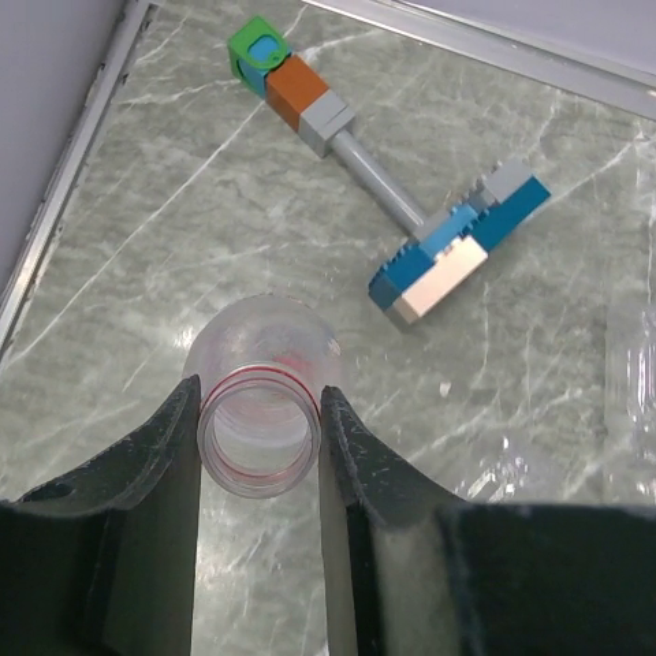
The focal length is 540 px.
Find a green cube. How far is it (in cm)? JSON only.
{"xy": [257, 47], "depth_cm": 40.6}
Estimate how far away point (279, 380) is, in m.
0.146
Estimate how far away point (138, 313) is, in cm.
41.5
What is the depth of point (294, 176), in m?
0.431
